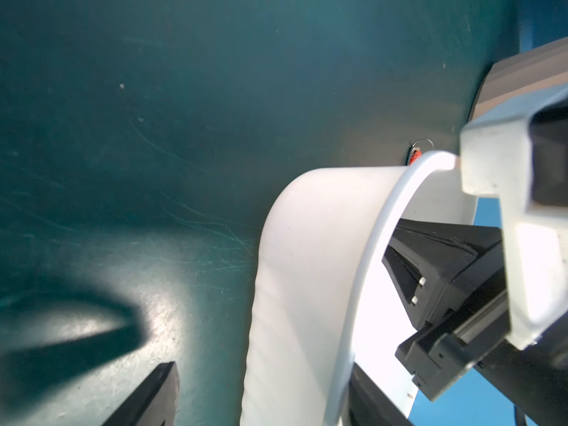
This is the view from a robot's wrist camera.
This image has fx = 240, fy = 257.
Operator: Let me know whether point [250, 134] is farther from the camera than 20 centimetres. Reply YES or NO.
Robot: NO
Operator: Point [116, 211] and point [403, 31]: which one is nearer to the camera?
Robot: point [116, 211]
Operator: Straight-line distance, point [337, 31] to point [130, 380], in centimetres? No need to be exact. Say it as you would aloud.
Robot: nineteen centimetres
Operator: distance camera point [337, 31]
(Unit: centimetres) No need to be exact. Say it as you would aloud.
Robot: thirteen centimetres
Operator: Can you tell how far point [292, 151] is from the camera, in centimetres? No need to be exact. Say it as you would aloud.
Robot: thirteen centimetres
